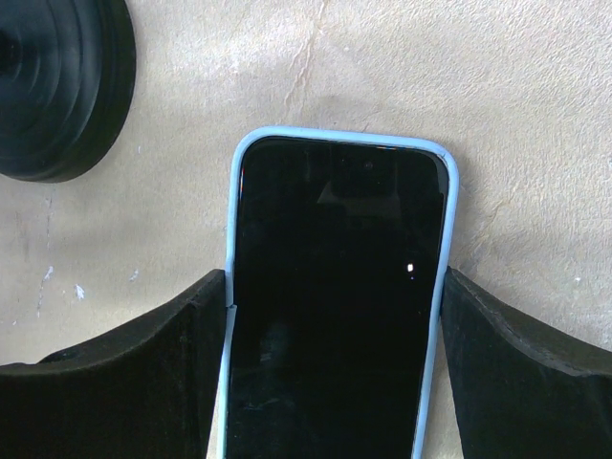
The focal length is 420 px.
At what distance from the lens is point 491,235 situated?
0.142m

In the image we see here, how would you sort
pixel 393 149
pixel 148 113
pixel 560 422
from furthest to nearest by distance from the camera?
pixel 148 113 → pixel 393 149 → pixel 560 422

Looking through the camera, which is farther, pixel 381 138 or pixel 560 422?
pixel 381 138

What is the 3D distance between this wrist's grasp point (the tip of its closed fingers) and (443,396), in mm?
62

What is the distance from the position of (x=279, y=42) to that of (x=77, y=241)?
0.139 metres

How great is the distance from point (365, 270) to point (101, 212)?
0.454 ft

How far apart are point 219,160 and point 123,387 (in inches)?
4.73

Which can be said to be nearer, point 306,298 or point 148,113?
point 306,298

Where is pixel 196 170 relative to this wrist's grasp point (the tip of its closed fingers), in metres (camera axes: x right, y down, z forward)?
(-0.058, -0.043, 0.036)

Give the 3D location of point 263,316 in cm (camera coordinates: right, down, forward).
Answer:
(-1.4, 3.0, 14.4)

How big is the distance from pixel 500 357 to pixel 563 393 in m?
0.025

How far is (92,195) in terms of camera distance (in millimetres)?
209

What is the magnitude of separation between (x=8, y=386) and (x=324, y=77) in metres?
0.139

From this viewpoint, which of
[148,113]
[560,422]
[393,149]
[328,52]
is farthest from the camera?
[148,113]

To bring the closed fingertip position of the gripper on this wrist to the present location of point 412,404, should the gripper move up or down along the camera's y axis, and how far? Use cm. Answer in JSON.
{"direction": "down", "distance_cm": 4.4}

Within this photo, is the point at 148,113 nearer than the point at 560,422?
No

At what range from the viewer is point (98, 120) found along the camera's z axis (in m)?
0.187

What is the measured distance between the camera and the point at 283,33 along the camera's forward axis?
16.4cm

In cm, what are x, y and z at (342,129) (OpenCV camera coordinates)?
(1.4, -3.8, 15.8)

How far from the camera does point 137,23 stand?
0.620 ft

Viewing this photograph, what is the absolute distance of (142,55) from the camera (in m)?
0.190

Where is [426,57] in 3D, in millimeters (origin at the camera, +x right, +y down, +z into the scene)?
(43, -61, 144)

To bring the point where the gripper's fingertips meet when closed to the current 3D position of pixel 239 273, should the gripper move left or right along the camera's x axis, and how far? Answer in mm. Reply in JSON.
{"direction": "left", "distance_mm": 33}

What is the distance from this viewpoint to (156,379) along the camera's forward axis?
0.086m

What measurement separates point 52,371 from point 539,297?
0.140 meters

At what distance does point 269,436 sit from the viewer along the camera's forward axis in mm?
148

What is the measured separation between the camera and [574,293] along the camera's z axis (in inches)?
5.24
